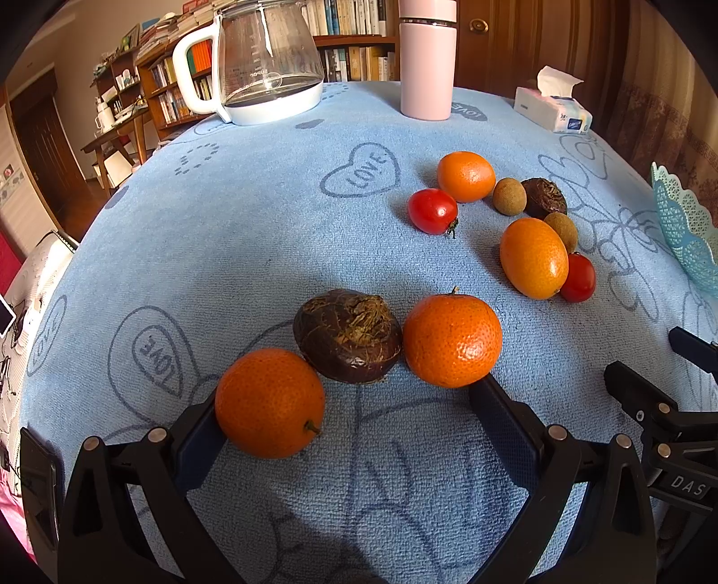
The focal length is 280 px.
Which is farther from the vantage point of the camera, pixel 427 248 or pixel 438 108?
pixel 438 108

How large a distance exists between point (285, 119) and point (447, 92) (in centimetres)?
19.7

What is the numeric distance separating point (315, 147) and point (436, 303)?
0.655 feet

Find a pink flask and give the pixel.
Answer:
(427,58)

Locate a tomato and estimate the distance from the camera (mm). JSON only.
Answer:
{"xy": [432, 211], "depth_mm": 143}

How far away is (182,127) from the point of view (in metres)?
1.28

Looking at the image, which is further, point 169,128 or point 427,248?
point 169,128

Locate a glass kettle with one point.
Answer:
[265, 58]

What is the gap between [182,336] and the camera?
0.12 m

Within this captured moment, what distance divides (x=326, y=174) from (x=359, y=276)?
0.10 m

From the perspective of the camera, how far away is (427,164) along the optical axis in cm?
20.4

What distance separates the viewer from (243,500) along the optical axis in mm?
79

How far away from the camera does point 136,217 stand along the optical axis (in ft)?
0.61

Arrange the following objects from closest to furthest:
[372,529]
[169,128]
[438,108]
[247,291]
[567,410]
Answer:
[372,529] < [567,410] < [247,291] < [438,108] < [169,128]

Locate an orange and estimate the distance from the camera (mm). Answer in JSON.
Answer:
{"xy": [269, 402], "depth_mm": 78}

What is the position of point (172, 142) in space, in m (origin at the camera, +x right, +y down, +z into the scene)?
(-0.257, -0.215, 0.278)

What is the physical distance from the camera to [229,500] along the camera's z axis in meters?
0.08

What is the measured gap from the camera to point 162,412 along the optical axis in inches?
3.88

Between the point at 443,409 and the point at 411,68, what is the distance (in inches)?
12.90

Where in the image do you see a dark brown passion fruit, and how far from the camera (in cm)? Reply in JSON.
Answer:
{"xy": [348, 335], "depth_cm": 9.1}

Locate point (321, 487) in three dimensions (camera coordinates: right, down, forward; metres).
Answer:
(-0.013, 0.070, 0.083)

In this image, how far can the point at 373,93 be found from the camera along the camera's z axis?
0.34 meters
